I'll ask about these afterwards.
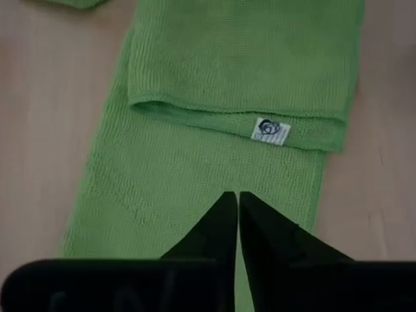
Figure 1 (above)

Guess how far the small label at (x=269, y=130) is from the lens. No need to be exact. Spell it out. eighteen centimetres
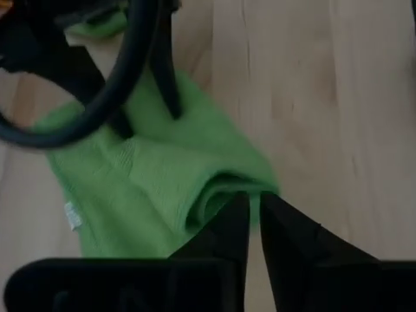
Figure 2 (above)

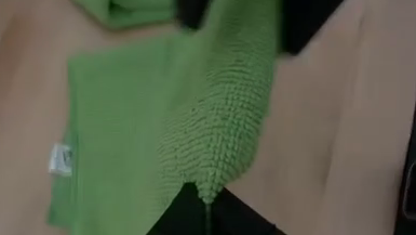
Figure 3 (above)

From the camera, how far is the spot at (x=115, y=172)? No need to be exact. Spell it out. twenty-five centimetres
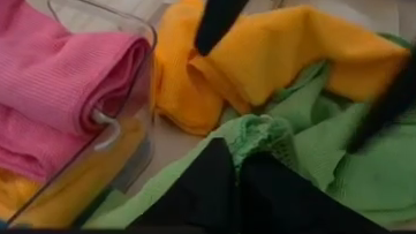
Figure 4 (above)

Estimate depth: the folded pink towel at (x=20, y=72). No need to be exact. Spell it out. twenty centimetres
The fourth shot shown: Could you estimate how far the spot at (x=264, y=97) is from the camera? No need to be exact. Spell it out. twenty-nine centimetres
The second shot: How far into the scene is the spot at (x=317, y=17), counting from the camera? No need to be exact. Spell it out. twenty-one centimetres
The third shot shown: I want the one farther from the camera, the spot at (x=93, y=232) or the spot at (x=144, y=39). the spot at (x=144, y=39)
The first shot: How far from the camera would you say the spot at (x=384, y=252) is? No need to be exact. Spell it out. eighteen centimetres
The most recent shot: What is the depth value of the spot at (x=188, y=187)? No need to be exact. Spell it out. seven centimetres
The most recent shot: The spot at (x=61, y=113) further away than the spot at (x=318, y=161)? no
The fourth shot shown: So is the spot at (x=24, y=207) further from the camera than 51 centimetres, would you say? no
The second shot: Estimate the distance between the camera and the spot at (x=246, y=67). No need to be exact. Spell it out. twenty-two centimetres
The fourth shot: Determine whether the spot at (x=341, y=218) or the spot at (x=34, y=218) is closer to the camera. the spot at (x=341, y=218)
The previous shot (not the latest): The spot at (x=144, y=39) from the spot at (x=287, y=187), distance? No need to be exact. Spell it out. sixteen centimetres
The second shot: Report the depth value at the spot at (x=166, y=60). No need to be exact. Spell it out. nineteen centimetres
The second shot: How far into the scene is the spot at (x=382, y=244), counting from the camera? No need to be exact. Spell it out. sixteen centimetres
